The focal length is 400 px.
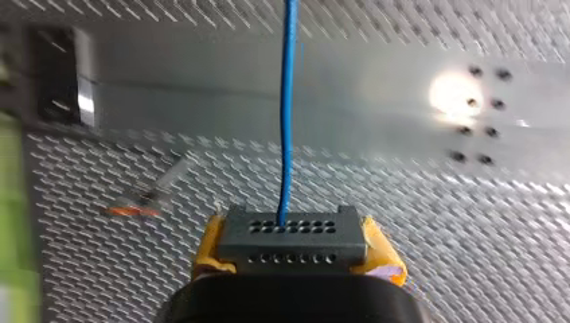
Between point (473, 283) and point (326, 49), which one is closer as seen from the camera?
point (326, 49)

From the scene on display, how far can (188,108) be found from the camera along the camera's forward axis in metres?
0.447

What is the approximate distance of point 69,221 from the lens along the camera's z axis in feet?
1.609

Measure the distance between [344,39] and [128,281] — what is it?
388 millimetres

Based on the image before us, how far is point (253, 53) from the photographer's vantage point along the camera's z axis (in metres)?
0.428

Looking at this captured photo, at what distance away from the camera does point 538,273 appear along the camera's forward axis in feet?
1.600

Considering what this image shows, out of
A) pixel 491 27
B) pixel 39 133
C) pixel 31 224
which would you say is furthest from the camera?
pixel 31 224

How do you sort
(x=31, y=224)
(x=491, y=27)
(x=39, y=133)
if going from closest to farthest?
(x=491, y=27), (x=39, y=133), (x=31, y=224)

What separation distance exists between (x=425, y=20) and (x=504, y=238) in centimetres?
26.7

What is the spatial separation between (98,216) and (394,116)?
36.4 cm

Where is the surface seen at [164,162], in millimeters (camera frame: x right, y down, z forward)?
(-140, -12, 465)

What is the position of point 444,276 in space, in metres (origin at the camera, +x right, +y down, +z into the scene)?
(0.191, 0.126, 0.494)

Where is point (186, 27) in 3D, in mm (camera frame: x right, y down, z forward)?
(-105, -151, 423)

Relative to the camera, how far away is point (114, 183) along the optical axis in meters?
0.475

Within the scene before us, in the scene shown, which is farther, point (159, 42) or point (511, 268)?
point (511, 268)

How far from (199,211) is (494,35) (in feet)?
1.225

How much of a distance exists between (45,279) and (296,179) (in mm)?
344

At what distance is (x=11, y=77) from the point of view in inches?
17.43

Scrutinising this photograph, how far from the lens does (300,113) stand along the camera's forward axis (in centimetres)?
44.5

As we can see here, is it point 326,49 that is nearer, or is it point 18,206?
point 326,49

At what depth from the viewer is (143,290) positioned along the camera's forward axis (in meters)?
0.513

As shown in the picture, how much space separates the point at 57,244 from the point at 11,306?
4.67 inches

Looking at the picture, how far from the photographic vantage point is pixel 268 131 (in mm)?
453
